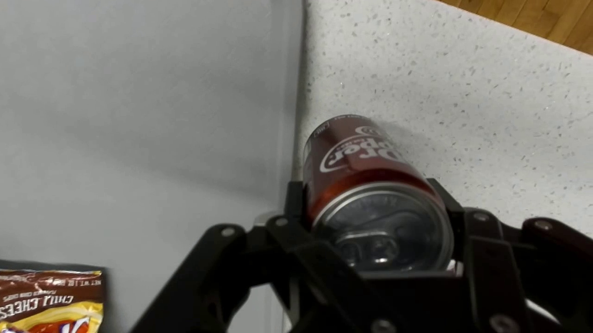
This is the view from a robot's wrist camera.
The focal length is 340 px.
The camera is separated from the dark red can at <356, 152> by 14.7 cm.
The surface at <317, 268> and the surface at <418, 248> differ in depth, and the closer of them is the surface at <317, 268>.
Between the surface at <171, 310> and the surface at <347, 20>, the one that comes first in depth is the surface at <171, 310>.
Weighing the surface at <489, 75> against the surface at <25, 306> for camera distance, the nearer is the surface at <489, 75>.
